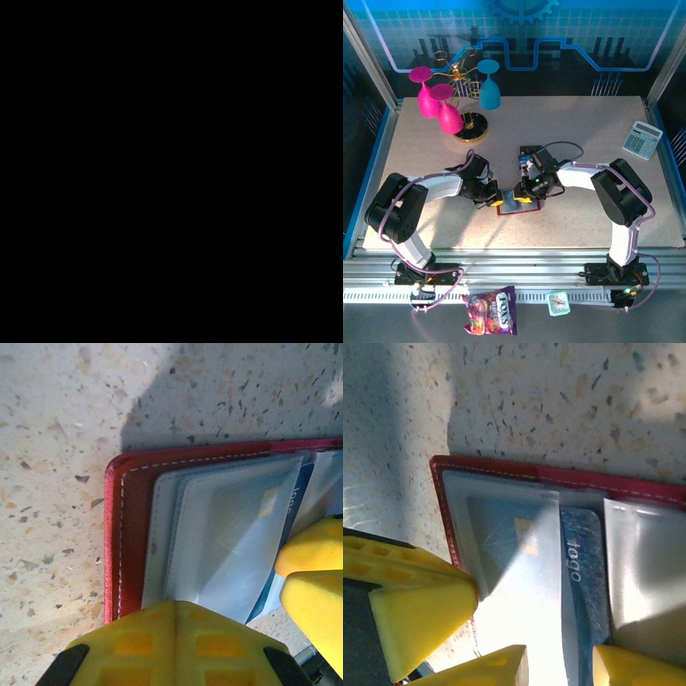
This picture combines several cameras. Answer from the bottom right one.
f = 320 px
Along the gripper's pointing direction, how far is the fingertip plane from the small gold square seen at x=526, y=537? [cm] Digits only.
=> 2.2
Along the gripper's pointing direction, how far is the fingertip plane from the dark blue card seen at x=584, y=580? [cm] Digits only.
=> 0.5
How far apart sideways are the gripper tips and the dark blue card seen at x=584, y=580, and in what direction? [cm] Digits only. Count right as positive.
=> 0.6
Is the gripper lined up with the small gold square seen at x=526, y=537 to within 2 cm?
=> No.
